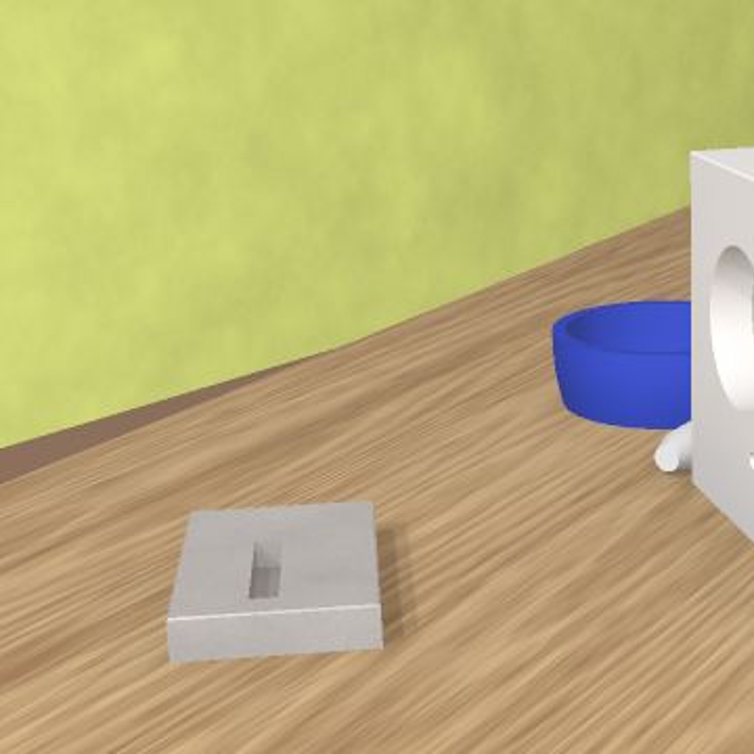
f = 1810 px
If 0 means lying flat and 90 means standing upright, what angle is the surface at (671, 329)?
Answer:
roughly 86°
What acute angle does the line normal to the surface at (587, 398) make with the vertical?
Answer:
roughly 80°
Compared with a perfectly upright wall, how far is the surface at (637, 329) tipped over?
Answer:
roughly 4°
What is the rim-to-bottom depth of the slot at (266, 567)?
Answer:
roughly 0.7 cm
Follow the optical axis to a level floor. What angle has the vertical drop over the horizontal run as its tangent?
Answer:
roughly 16°
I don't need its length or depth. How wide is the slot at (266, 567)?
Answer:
roughly 0.7 cm
